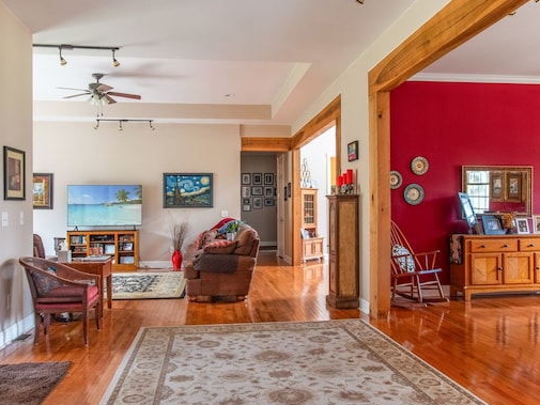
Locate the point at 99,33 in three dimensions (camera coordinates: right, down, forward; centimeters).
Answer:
(-170, -170, 470)

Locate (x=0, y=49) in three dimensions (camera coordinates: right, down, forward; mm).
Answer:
(-2276, -1292, 3977)

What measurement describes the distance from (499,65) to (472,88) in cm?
52

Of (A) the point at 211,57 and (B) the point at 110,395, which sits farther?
(A) the point at 211,57

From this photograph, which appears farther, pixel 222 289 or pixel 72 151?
pixel 72 151

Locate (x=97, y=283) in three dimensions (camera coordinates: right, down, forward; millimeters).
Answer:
(-1758, 830, 4790)

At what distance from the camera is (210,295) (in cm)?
581

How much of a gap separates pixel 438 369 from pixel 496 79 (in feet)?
14.7

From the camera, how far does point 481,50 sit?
519cm

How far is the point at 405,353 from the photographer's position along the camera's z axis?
3.64m

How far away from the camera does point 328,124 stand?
696 centimetres

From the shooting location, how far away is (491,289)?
5.79 meters

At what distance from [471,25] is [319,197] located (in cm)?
794

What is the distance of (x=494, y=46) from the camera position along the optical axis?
5.05 meters

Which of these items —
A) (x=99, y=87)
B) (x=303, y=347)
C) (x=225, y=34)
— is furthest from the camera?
(x=99, y=87)

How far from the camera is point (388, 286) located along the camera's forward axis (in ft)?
15.9

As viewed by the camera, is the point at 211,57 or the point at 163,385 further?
the point at 211,57

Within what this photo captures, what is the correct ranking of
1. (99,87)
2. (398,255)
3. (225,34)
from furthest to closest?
(99,87), (398,255), (225,34)

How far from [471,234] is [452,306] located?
3.30ft

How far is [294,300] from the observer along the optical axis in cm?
591

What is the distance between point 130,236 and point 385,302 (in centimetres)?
588

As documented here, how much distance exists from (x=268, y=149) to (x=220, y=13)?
226 inches

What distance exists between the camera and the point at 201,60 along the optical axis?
5944mm
